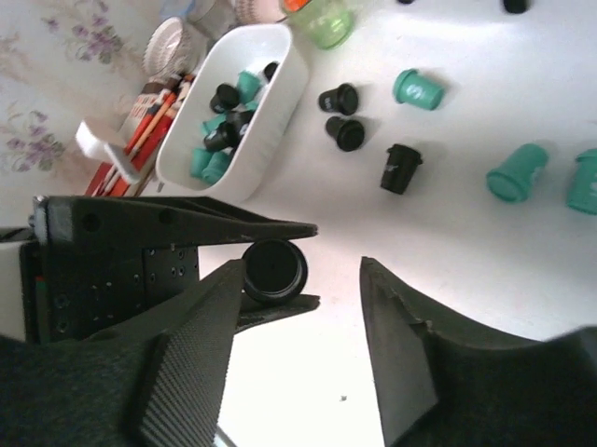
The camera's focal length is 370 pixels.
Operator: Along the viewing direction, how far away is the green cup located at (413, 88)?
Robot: Approximately 36.4 centimeters.
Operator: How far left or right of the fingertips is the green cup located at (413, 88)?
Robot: Right 11.7 centimeters.
